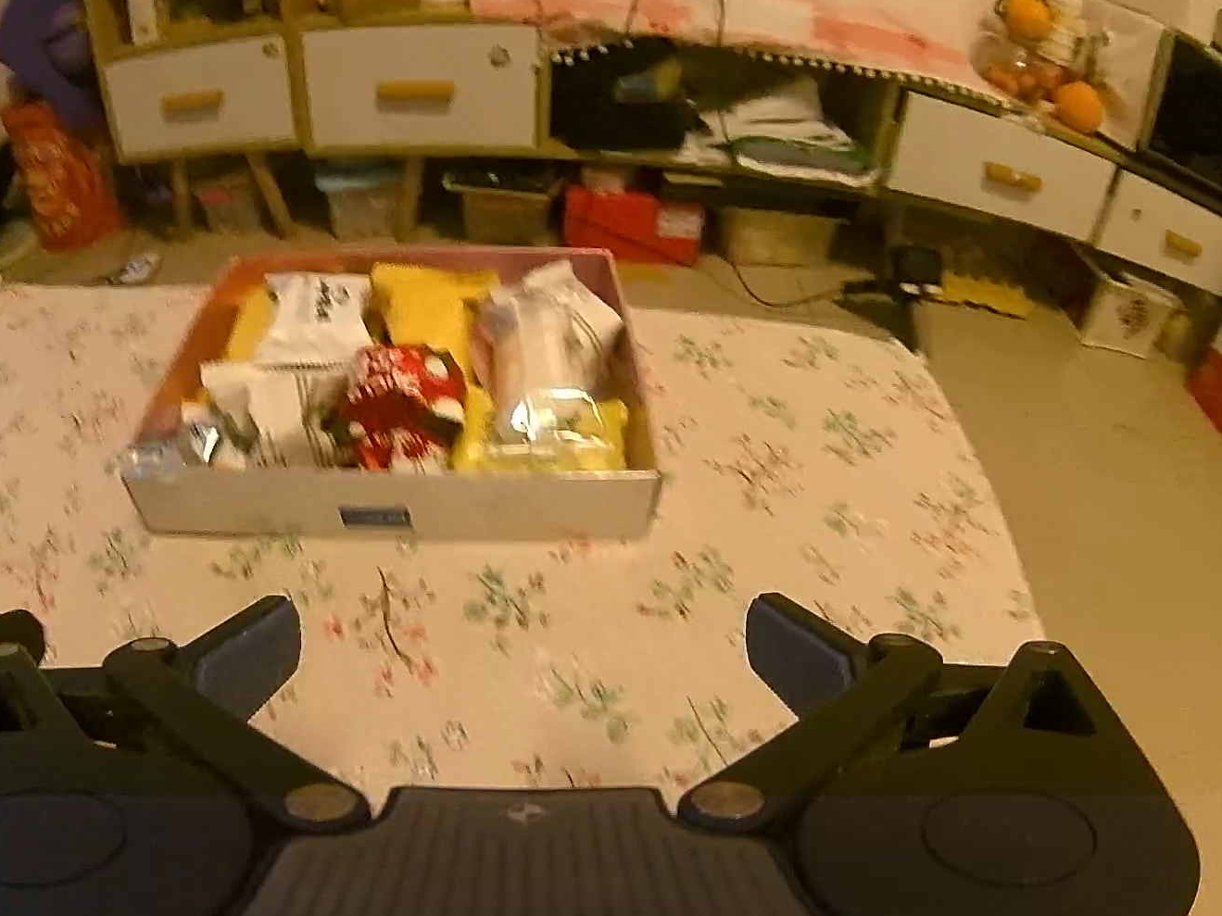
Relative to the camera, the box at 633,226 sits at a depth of 42.4 inches.
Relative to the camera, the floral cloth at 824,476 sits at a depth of 13.9 inches.
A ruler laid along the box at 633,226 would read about 8.9 inches.
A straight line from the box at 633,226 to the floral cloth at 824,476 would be 32.1 inches long.
